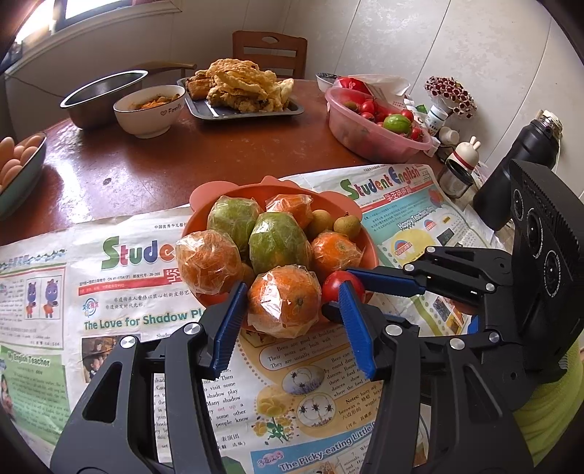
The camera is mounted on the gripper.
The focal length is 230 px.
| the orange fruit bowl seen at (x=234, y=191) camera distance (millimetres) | 191 |
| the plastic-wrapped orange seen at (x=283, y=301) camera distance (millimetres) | 111 |
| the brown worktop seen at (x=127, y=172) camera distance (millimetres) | 215 |
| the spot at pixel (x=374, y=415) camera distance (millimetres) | 121 |
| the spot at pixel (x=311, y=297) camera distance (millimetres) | 117 |
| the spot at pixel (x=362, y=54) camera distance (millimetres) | 722 |
